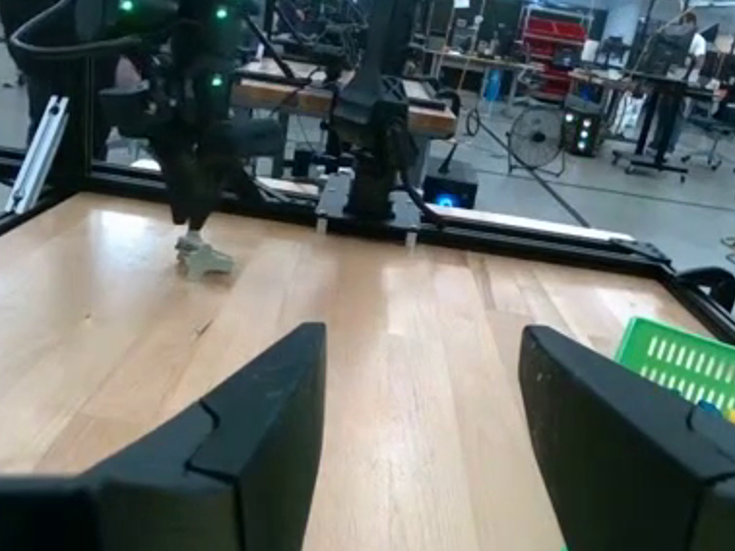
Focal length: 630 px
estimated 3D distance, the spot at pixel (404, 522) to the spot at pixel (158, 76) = 39.8 cm
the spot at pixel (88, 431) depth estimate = 36.2 cm
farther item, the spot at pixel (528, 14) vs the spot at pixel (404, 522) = The spot at pixel (528, 14)
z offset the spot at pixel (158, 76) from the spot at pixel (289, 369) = 43.1 cm
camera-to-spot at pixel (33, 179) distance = 67.1 cm
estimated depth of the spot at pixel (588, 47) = 473.6 cm
